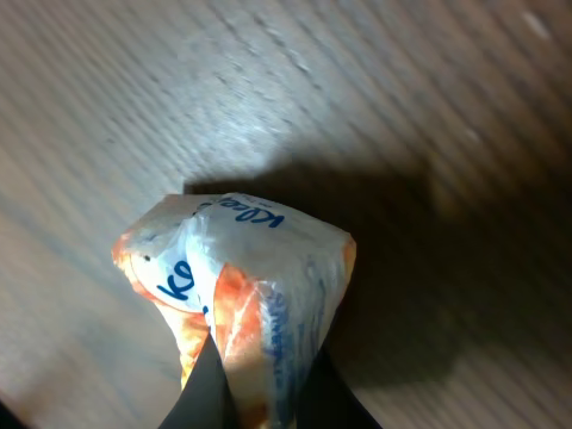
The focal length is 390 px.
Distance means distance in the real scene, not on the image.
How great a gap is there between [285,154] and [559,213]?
0.052 metres

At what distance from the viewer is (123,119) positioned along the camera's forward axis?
0.319 feet

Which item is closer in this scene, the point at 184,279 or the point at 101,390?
the point at 184,279

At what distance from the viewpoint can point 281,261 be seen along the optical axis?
0.222ft

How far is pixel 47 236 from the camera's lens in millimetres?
134

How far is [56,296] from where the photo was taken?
0.151m

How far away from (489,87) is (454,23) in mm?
12

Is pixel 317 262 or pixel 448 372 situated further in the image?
pixel 448 372

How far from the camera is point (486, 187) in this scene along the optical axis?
0.075 meters

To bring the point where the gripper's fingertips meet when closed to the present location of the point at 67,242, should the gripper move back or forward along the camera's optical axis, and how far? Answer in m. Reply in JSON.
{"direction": "forward", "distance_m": 0.037}

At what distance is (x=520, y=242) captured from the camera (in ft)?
0.256

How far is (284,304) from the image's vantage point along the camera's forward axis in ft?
0.209

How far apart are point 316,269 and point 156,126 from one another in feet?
0.182

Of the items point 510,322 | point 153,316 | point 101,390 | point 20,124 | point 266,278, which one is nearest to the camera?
point 266,278

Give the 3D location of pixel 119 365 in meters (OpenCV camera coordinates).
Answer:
(-0.071, 0.064, 0.158)

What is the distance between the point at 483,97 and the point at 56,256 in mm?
143

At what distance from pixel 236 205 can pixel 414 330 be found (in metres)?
0.053

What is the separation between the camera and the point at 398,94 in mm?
73

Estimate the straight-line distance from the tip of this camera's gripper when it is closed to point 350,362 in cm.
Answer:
3.1

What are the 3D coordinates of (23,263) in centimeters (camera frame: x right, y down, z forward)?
(-10.9, 2.1, 15.0)

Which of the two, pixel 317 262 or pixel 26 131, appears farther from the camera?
pixel 26 131

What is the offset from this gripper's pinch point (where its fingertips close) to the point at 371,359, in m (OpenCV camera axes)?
(0.032, 0.004, 0.011)

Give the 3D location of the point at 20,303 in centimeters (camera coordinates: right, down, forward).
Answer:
(-12.2, 4.1, 16.7)

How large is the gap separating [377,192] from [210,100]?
4.2 cm

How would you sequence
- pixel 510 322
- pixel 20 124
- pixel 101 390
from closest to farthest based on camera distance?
1. pixel 510 322
2. pixel 20 124
3. pixel 101 390

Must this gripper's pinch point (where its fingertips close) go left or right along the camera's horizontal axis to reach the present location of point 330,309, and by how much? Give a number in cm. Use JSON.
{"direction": "right", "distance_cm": 1.7}

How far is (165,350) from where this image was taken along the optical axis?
0.140 meters
